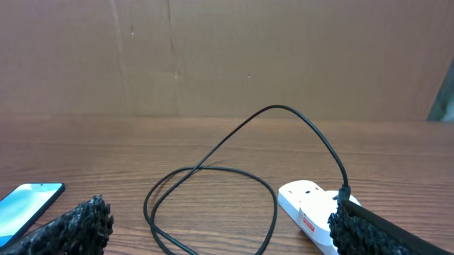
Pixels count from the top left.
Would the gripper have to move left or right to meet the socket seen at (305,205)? Easy: right.
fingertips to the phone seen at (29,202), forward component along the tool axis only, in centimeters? 19.0 centimeters forward.
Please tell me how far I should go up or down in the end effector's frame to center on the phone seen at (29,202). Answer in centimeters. For the arm to point straight at the phone seen at (29,202), its up/down shift in the gripper's own frame is 17.4 centimeters down.
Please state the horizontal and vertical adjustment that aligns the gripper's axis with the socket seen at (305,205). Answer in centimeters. The gripper should go 9.5 centimeters right and 12.9 centimeters down.
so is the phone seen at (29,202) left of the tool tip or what yes
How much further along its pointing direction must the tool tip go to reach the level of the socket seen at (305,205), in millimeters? Looks like 139 millimeters.
